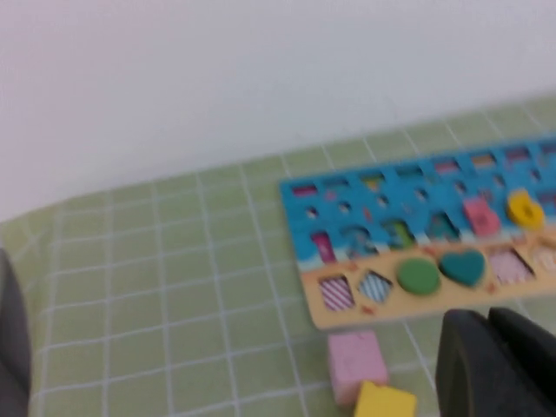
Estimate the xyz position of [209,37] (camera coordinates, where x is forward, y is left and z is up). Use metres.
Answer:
(0.512, 0.068, 0.169)

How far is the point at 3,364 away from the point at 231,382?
38.4 cm

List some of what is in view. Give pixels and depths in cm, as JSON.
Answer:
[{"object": "pink cube", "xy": [354, 364], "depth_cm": 36.7}, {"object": "board", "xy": [347, 307], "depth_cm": 44.1}]

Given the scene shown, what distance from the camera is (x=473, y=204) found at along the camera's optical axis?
0.50 metres

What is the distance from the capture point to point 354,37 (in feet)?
1.79

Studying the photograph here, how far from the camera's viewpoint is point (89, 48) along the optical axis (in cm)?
49.4

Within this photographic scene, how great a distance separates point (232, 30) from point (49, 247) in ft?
0.90

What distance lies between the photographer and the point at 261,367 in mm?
411

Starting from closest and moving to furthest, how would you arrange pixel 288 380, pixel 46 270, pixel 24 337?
pixel 288 380 → pixel 46 270 → pixel 24 337

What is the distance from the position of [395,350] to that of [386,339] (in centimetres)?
1.2

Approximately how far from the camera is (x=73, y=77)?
0.51m

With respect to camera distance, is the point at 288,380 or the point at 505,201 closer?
the point at 288,380

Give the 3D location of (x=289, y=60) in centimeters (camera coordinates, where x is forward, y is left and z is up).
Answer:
(54.7, -1.0, 15.8)

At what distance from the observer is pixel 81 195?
0.58m

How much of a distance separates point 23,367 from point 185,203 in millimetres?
324

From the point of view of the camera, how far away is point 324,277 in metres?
0.46

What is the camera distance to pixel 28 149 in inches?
21.67

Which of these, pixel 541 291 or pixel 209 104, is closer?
pixel 541 291
